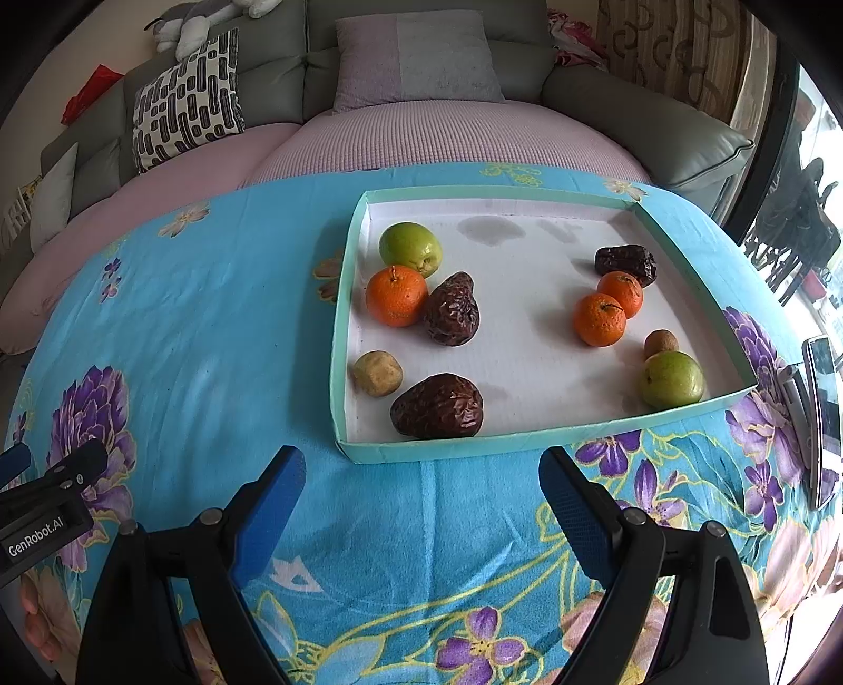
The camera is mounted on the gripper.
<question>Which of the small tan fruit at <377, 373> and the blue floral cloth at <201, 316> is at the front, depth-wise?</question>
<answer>the small tan fruit</answer>
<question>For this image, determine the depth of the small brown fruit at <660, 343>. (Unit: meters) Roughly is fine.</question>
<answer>roughly 0.17 meters</answer>
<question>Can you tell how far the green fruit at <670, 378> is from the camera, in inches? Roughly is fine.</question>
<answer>roughly 6 inches</answer>
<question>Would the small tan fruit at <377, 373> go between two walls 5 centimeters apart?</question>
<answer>yes</answer>
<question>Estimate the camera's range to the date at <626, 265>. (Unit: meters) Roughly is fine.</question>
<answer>roughly 0.21 meters</answer>
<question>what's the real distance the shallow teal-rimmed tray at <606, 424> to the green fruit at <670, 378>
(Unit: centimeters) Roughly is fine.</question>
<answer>roughly 6 centimeters</answer>
